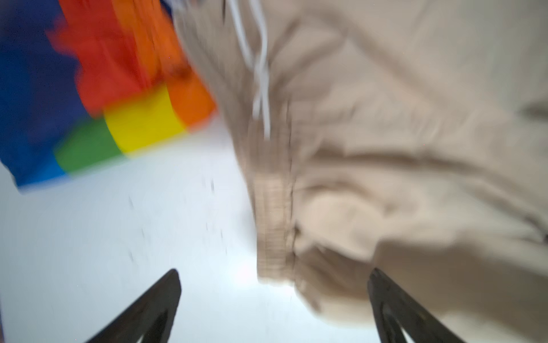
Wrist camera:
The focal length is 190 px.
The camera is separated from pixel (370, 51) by 178 mm.
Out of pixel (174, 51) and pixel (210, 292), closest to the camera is pixel (174, 51).
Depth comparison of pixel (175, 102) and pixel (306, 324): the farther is pixel (306, 324).
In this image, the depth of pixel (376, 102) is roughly 180 mm.
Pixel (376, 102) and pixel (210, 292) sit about 260 mm from each other.
